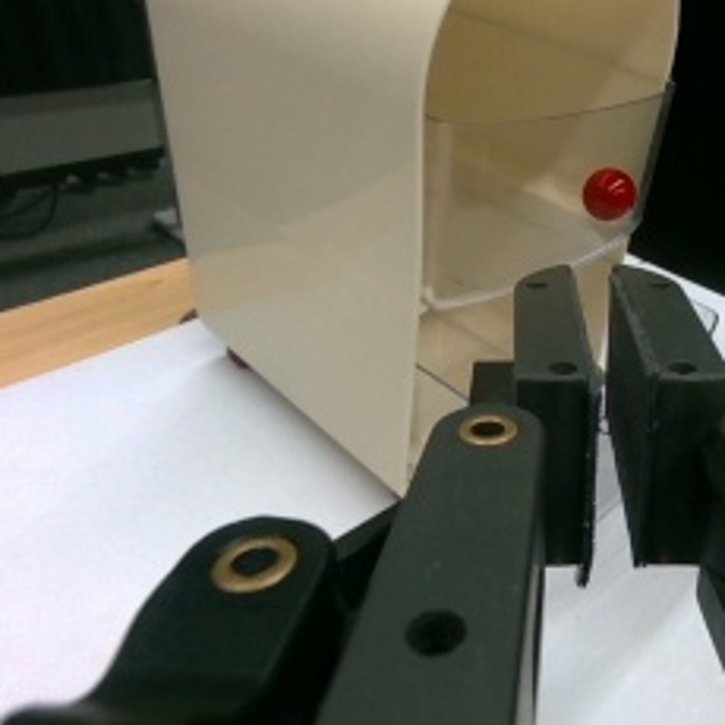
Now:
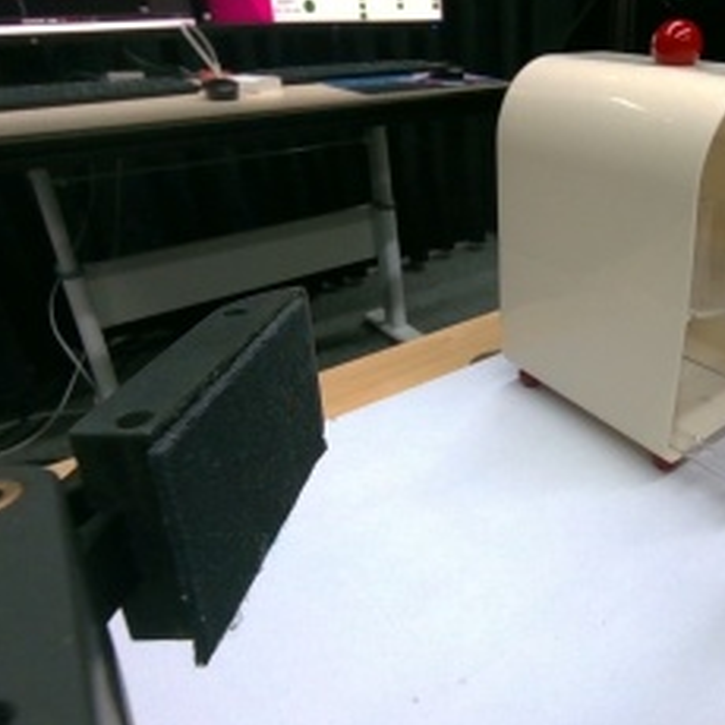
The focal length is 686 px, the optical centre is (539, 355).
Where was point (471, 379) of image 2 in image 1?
[162, 353]
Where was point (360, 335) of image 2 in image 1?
[149, 240]
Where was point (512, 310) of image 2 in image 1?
[202, 259]
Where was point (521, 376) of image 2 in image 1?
[228, 354]
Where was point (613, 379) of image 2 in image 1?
[333, 380]
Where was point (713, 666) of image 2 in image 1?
out of view
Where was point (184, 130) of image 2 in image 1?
out of view
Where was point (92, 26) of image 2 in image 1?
out of view
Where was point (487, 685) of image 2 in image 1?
out of view
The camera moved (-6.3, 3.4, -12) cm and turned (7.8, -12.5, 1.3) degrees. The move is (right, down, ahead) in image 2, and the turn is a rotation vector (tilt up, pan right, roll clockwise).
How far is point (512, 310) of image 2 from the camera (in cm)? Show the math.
In image 1: (202, 259)
Lens distortion: small
Corrected for the turn = (202, 259) rotated by (-7.8, 12.5, -1.3) degrees = (374, 362)
Parallax in x = 374 − 512 = -138 px
Pixels from centre = 374 − 539 = -165 px
Depth = (focal length × move right − pixels from centre × move ahead) / parallax = (686 × (-6.3) − (-165) × (-12)) / (-138) = (-4321.8 − 1980) / (-138) = -6301.8 / (-138) = 45.7 cm
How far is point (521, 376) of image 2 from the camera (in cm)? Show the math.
In image 1: (228, 354)
Lens distortion: small
Corrected for the turn = (228, 354) rotated by (-7.8, 12.5, -1.3) degrees = (394, 450)
Parallax in x = 394 − 521 = -127 px
Pixels from centre = 394 − 539 = -145 px
Depth = (focal length × move right − pixels from centre × move ahead) / parallax = (686 × (-6.3) − (-145) × (-12)) / (-127) = (-4321.8 − 1740) / (-127) = -6061.8 / (-127) = 47.7 cm
